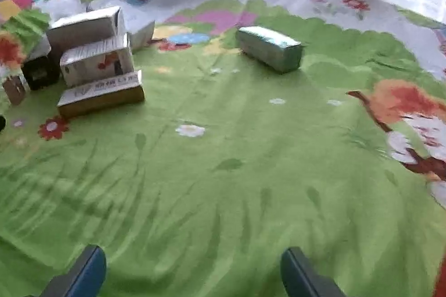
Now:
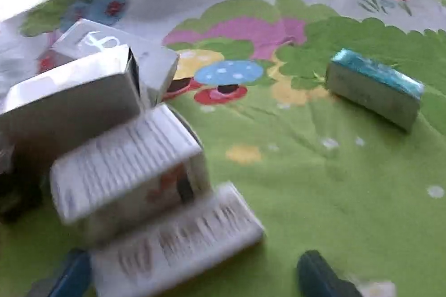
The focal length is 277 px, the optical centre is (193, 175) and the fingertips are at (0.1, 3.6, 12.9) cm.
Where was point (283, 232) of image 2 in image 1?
[157, 98]
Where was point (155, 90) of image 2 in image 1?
[131, 33]
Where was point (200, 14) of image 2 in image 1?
[195, 6]
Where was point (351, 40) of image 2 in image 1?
[285, 29]
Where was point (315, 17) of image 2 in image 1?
[268, 14]
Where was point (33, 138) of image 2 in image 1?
[62, 44]
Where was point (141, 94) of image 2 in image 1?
[118, 30]
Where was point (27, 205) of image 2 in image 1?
[47, 80]
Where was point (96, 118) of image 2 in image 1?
[94, 37]
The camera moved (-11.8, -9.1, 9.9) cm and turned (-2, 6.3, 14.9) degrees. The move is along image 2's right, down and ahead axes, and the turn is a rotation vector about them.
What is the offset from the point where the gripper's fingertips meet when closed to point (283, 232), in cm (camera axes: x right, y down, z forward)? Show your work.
Match in image 1: (157, 98)
Lens distortion: small
Without the rotation = (157, 98) rotated by (2, -6.3, -14.9) degrees = (105, 102)
Parallax in x = 105 - 283 = -178 px
Pixels from centre = 105 - 193 = -88 px
Depth = (focal length × move right - pixels from centre × move ahead) / parallax = (277 × (-11.8) - (-88) × 9.9) / (-178) = (-3268.6 - (-871.2)) / (-178) = -2397.4 / (-178) = 13.5 cm
Right of the camera ≈ 4.7 cm
Down from the camera ≈ 3.0 cm
Offset = (right, down, depth) - fingertips = (4.7, 3.0, 13.5) - (0.1, 3.6, 12.9) = (4.6, -0.6, 0.6) cm
If I closed now, would that point be between the fingertips? maybe
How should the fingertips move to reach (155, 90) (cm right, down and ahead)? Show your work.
Match in image 1: (131, 33)
Lens distortion: too large to triangulate
Depth by eye ≈ 16.8 cm
Right of the camera ≈ -2.4 cm
Down from the camera ≈ -5.4 cm
Offset = (right, down, depth) - fingertips = (-2.4, -5.4, 16.8) - (0.1, 3.6, 12.9) = (-2.5, -9.0, 3.9) cm
If I closed now, would that point be between the fingertips? no
